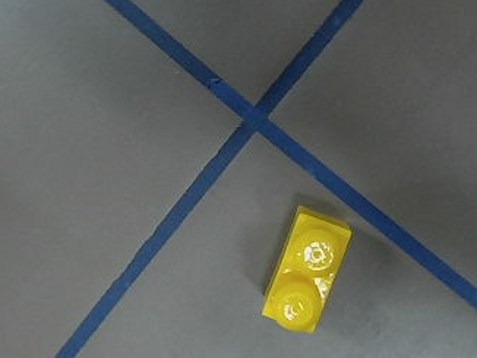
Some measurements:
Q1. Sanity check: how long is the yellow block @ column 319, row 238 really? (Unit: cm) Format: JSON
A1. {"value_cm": 7}

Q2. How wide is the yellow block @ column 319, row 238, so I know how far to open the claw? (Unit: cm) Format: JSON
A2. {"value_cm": 3}

